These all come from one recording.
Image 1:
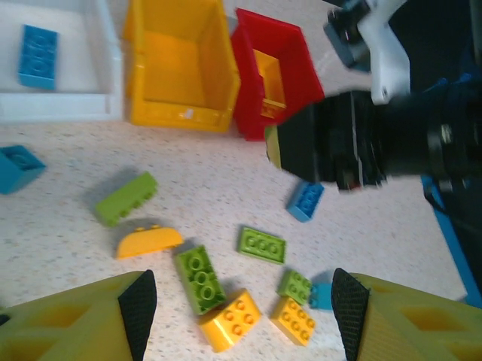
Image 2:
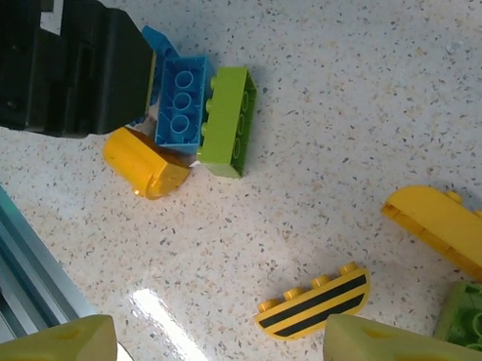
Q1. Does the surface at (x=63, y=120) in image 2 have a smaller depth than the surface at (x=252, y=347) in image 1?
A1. yes

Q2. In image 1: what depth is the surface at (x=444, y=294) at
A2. 52.3cm

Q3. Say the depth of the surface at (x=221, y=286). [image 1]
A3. 33.1cm

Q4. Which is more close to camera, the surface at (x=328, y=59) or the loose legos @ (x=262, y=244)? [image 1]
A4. the loose legos @ (x=262, y=244)

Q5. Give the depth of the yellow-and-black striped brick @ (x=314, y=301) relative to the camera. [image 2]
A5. 19.5cm

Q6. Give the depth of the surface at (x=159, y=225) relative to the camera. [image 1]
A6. 32.4cm

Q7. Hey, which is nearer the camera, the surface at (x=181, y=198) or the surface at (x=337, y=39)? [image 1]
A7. the surface at (x=337, y=39)

